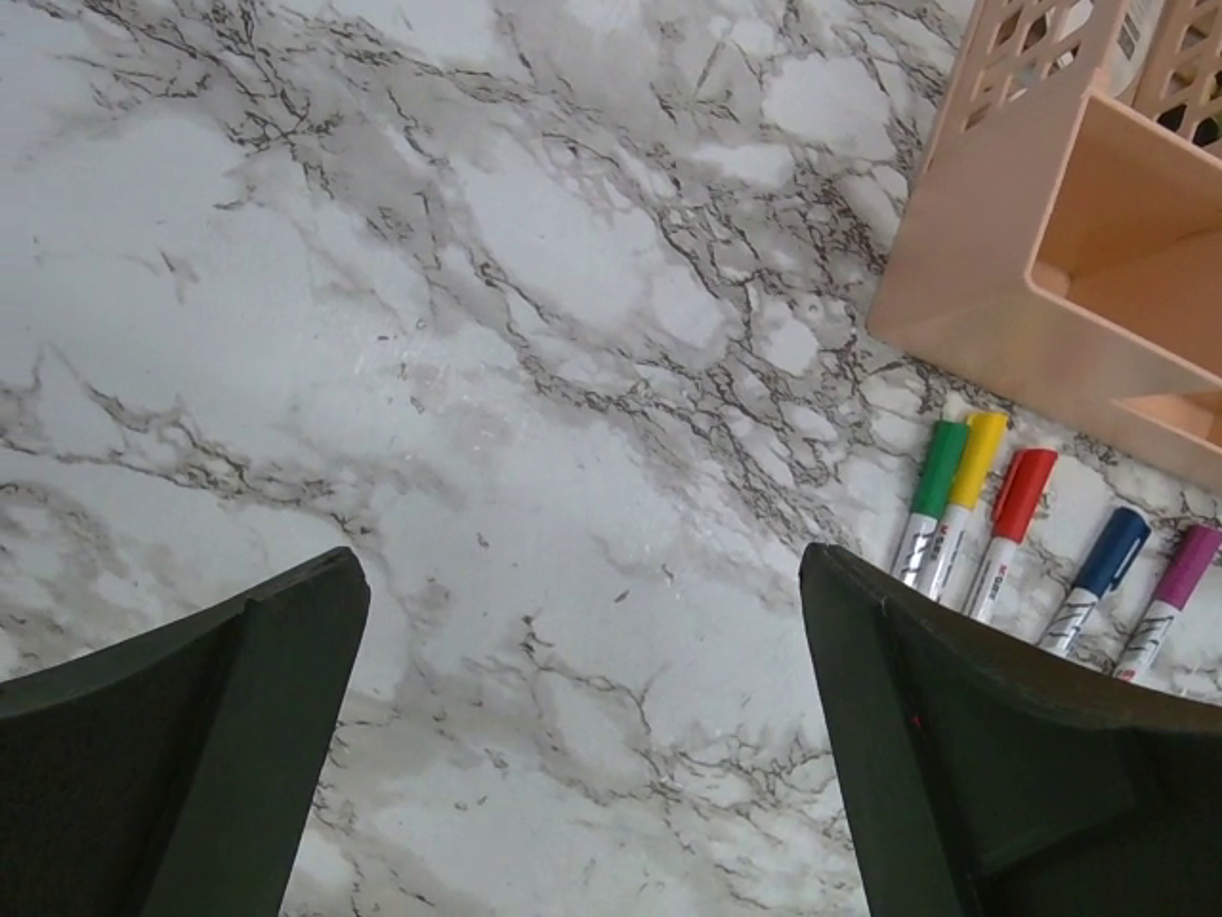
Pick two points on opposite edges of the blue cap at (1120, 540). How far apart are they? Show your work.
Physical size ≈ 3.9 cm
Endpoints: (1091, 591), (1137, 513)
Size in the image = sqrt((1137 - 1091)^2 + (591 - 513)^2) = 91 px
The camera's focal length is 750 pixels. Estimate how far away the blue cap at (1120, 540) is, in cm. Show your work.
Depth = focal length * physical size / size in the image = 750 * 3.9 / 91 = 32.1 cm
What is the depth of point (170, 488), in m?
0.249
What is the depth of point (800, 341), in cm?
29.5
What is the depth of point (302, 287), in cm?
25.8
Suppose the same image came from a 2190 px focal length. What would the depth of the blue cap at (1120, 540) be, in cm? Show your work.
Depth = focal length * physical size / size in the image = 2190 * 3.9 / 91 = 93.9 cm
